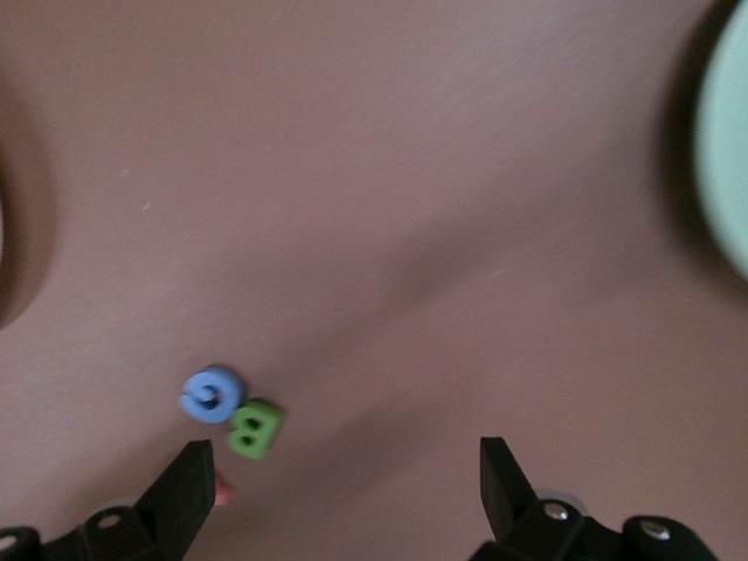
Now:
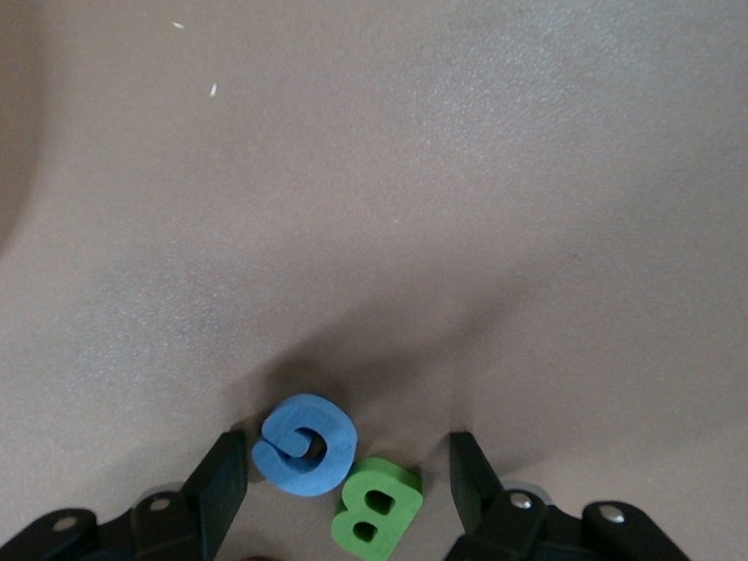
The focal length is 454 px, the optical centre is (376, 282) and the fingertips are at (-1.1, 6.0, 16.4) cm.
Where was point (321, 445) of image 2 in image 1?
[219, 394]
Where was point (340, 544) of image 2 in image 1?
[232, 449]
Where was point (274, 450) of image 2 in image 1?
[192, 399]
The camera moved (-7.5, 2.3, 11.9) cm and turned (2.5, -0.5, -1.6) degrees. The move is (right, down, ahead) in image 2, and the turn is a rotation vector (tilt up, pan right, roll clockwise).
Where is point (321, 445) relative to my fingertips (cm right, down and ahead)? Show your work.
Same point in image 1: (219, 394)
Lens distortion: small
Corrected for the turn = (219, 394) rotated by (-2.5, 0.5, 1.6) degrees = (218, 410)
Parallax in x = 218 - 321 = -103 px
Pixels from centre = 218 - 376 = -158 px
Depth = (focal length × move right - pixels from centre × move ahead) / parallax = (454 × (-7.5) - (-158) × 11.9) / (-103) = (-3405 - (-1880.2)) / (-103) = -1524.8 / (-103) = 14.8 cm
Right of the camera = (x - centre x) × depth / focal length = (321 - 376) × 14.8 / 454 = -1.8 cm
Down from the camera = (y - centre y) × depth / focal length = (445 - 282) × 14.8 / 454 = 5.3 cm
Offset = (right, down, depth) - fingertips = (-1.8, 5.3, 14.8) - (-1.1, 6.0, 16.4) = (-0.7, -0.7, -1.6) cm
Is that point where the fingertips would close? yes
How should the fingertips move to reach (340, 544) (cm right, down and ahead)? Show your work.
Same point in image 1: (232, 449)
Lens distortion: small
Corrected for the turn = (232, 449) rotated by (-2.5, 0.5, 1.6) degrees = (229, 467)
Parallax in x = 229 - 340 = -111 px
Pixels from centre = 229 - 376 = -147 px
Depth = (focal length × move right - pixels from centre × move ahead) / parallax = (454 × (-7.5) - (-147) × 11.9) / (-111) = (-3405 - (-1749.3)) / (-111) = -1655.7 / (-111) = 14.9 cm
Right of the camera = (x - centre x) × depth / focal length = (340 - 376) × 14.9 / 454 = -1.2 cm
Down from the camera = (y - centre y) × depth / focal length = (544 - 282) × 14.9 / 454 = 8.6 cm
Offset = (right, down, depth) - fingertips = (-1.2, 8.6, 14.9) - (-1.1, 6.0, 16.4) = (-0.1, 2.6, -1.5) cm
Is that point where the fingertips would close? no
